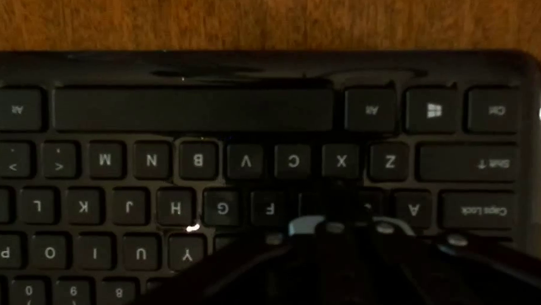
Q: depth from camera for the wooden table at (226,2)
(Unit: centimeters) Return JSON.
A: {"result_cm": 18.3}
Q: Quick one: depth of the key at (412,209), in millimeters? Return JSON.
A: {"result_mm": 174}
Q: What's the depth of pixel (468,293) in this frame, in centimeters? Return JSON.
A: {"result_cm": 9.4}
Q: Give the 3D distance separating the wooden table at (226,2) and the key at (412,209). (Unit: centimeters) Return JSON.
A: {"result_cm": 11.3}
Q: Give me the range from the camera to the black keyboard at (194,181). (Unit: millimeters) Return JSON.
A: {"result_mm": 176}
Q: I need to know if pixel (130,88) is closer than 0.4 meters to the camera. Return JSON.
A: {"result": true}
